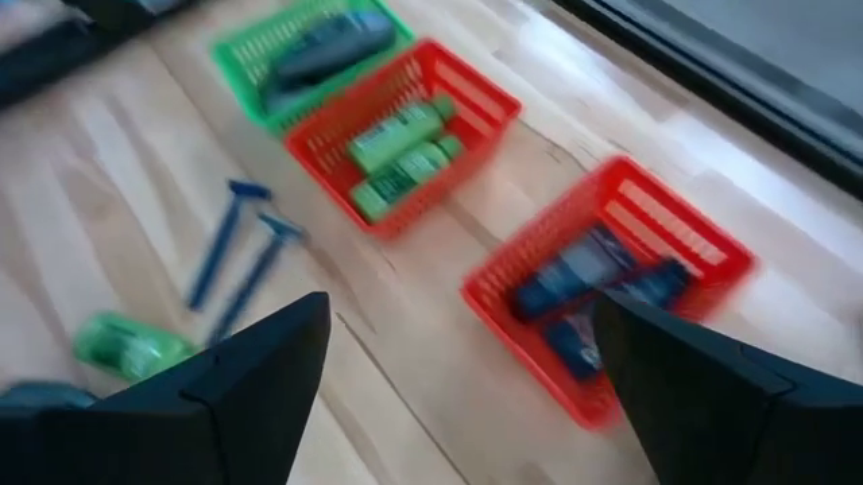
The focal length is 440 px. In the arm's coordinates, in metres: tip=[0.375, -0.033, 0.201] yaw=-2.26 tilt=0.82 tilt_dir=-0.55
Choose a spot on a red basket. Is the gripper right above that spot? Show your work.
Red basket: at (622, 197)
Spot straight below the gripper: (491, 403)
Error right in the picture ≈ 0.104 m
Error up in the picture ≈ 0.138 m
Picture right, in the arm's axes = (cos(yaw), sin(yaw)) = (cos(-2.26), sin(-2.26)) = (-0.636, -0.772)
Picture up, in the arm's axes = (-sin(yaw), cos(yaw)) = (0.772, -0.636)
Move = error right × picture right + error up × picture up = 0.104 × (-0.636, -0.772) + 0.138 × (0.772, -0.636) = (0.040, -0.168) m
New position = tip + move = (0.375, -0.033) + (0.040, -0.168) = (0.415, -0.201) m
Length of the move = √(0.040² + (-0.168)²) = 0.173 m
Lined up (within 0.02 m)? 0.173 ≥ 0.02, so no
